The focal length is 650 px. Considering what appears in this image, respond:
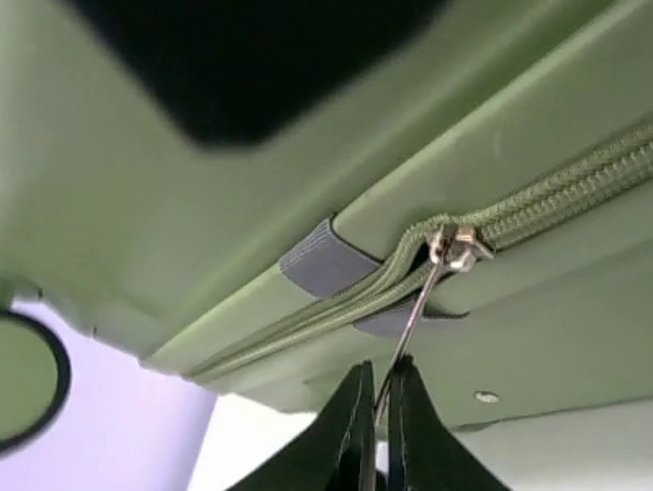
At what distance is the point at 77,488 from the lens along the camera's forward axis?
0.034 meters

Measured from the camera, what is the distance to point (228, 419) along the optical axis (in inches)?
22.60

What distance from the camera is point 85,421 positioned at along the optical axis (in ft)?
2.025

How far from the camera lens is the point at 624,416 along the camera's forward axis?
0.695 feet

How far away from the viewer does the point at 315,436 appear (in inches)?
3.39

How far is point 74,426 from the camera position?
0.610m

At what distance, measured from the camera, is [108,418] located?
627 millimetres

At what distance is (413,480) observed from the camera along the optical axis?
0.032m

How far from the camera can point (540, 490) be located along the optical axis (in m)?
0.030
